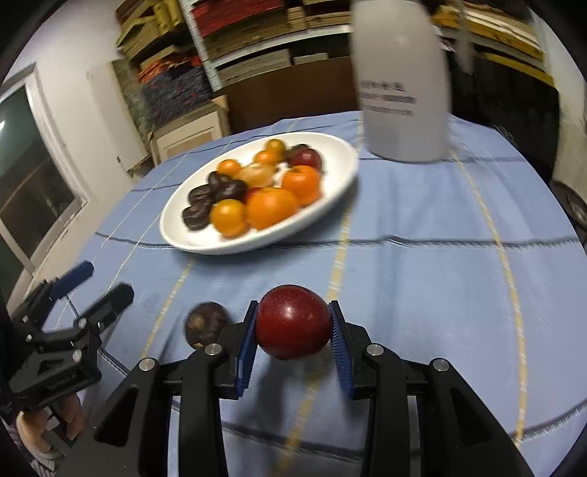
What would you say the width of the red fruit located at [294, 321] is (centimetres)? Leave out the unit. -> 3.5
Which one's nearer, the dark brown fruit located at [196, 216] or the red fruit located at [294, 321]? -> red fruit
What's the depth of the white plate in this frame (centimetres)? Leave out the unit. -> 26.4
